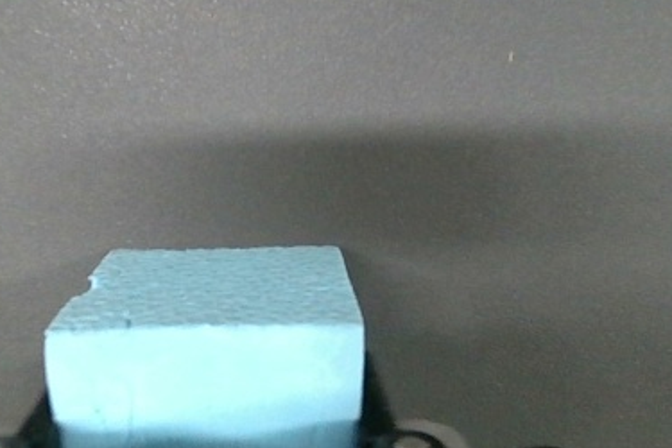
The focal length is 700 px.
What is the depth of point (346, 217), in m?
0.174
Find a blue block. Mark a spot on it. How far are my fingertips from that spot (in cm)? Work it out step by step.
Where the fingertips would meet: at (221, 417), depth ≈ 16.4 cm
Blue block: at (206, 370), depth ≈ 12.3 cm
Forward = object depth - fingertip depth = 12.3 - 16.4 = -4.1 cm
Right of the fingertips ≈ 0.0 cm
Down from the fingertips ≈ -2.4 cm
Distance = √(forward² + right² + down²) = √((-4.1)² + 0.0² + (-2.4)²) = 4.8 cm
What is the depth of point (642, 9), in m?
0.167
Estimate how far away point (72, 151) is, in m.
0.173
